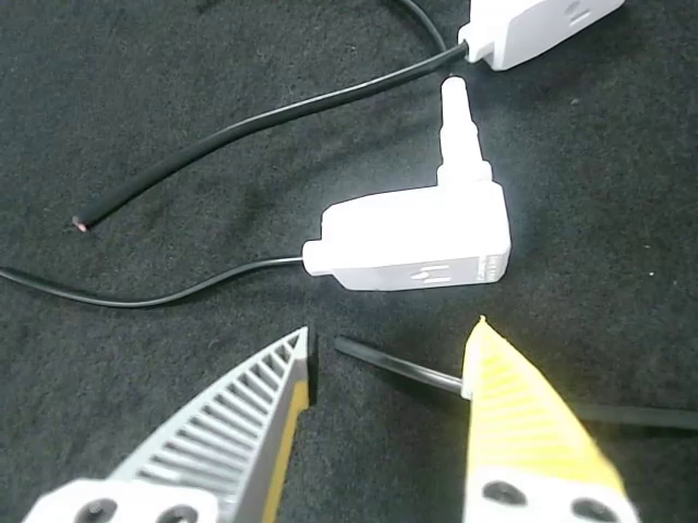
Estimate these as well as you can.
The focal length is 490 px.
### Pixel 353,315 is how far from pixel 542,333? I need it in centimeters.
5.8 cm

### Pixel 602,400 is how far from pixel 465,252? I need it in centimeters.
5.8 cm

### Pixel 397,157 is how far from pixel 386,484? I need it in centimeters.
10.7 cm

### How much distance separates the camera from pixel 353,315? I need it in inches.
6.4 in

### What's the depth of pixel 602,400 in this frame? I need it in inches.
5.4 in

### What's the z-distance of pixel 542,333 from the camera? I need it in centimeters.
14.7 cm

